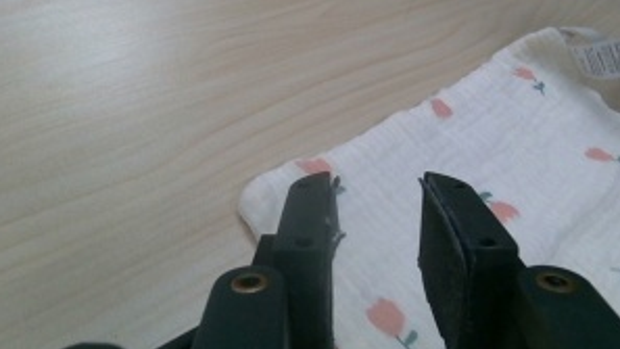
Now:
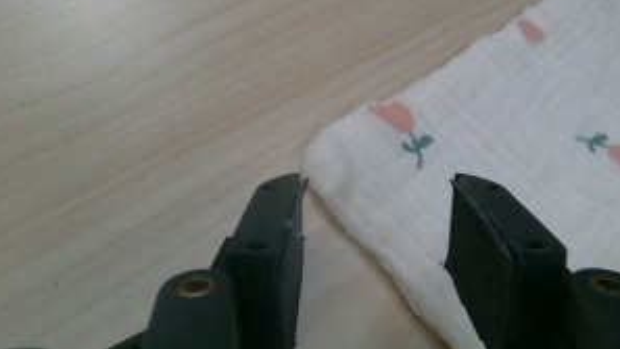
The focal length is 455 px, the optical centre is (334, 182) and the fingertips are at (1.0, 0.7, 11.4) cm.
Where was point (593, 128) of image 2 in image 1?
[481, 187]
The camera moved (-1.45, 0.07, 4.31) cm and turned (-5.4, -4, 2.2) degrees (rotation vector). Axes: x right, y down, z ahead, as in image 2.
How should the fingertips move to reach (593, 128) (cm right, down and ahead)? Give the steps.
Same point in image 1: (481, 187)
Lens distortion: small
Corrected for the turn = (481, 187) rotated by (5.4, 4, -2.2) degrees = (517, 137)
Shift in x = 517 - 593 = -76 px
Pixels from centre = 517 - 334 = 183 px
Depth = (focal length · move right - pixels from centre · move ahead) / shift = (455 · (-1.45) - 183 · 4.31) / (-76) = (-659.75 - 788.73) / (-76) = -1448.48 / (-76) = 19.1 cm
Right of the camera = (x - centre x) · depth / focal length = (593 - 334) · 19.1 / 455 = 10.9 cm
Down from the camera = (y - centre y) · depth / focal length = (128 - 182) · 19.1 / 455 = -2.3 cm
From the fingertips = (right, down, depth) - fingertips = (10.9, -2.3, 19.1) - (1.0, 0.7, 11.4) = (9.9, -3.0, 7.7) cm
If I closed now, would that point be between the fingertips? no
